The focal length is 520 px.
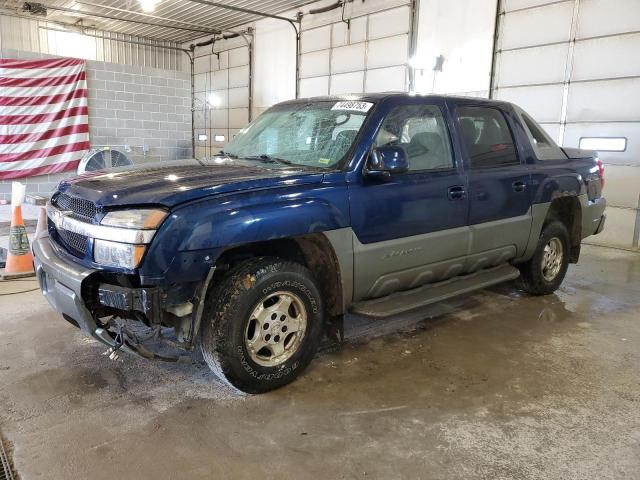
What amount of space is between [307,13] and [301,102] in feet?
32.2

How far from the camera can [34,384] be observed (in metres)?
3.09

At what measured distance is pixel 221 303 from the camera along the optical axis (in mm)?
2750

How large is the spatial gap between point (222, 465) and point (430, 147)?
8.10 ft

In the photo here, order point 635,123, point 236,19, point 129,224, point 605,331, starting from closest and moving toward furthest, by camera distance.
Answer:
point 129,224 < point 605,331 < point 635,123 < point 236,19

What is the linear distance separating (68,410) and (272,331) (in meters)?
1.17

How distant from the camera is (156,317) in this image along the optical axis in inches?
99.7

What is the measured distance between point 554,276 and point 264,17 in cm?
1155

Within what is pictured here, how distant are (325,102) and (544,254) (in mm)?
2563

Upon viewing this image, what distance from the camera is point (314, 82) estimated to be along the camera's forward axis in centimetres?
1270

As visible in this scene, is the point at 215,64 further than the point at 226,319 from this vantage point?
Yes

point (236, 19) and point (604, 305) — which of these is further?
point (236, 19)

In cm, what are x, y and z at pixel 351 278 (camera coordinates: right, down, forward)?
(19, 24, 319)

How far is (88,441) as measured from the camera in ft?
8.25

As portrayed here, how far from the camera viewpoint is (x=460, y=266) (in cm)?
393

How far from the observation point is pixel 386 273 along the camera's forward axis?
3.39 meters

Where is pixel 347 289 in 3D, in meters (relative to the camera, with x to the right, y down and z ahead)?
(0.17, 0.31, 3.20)

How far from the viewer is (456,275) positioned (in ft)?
13.3

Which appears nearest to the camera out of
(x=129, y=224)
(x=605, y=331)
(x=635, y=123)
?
(x=129, y=224)

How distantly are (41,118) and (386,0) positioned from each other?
751 centimetres

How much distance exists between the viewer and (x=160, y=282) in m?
2.50

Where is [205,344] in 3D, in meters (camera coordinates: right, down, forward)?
(-0.62, 0.57, 2.80)

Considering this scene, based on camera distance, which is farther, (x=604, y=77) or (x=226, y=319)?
(x=604, y=77)
